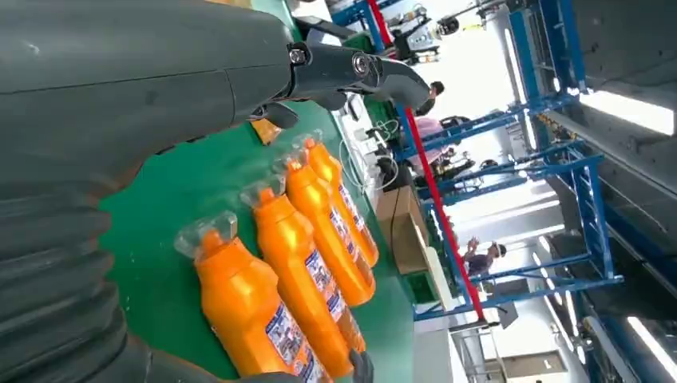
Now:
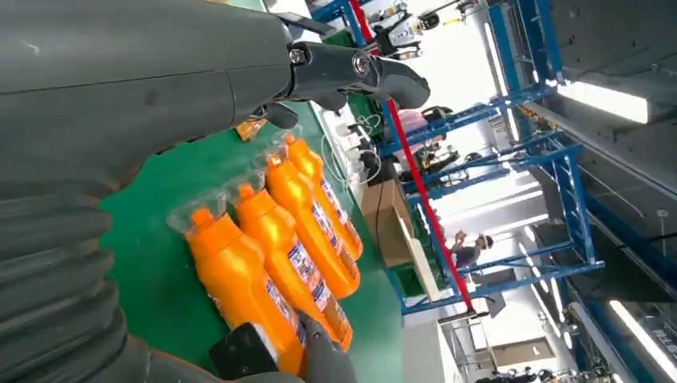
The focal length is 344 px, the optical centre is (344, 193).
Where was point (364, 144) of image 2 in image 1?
[381, 149]
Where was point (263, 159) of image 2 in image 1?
[283, 164]
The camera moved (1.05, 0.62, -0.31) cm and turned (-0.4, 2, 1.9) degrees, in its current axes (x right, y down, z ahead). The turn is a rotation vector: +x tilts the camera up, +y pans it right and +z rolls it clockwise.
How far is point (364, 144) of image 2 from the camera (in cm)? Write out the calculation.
Match in image 1: (381, 149)
Lens distortion: small
Corrected for the turn = (381, 149) rotated by (0.4, -2, -1.9) degrees = (367, 146)
Disparity in x = 367 - 364 = 3 px, too small to triangulate
Estimated depth ≈ 100.4 cm
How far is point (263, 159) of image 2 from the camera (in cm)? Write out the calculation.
Match in image 1: (283, 164)
Lens distortion: small
Corrected for the turn = (283, 164) rotated by (0.4, -2, -1.9) degrees = (270, 164)
Disparity in x = 270 - 263 = 7 px, too small to triangulate
Estimated depth ≈ 51.3 cm
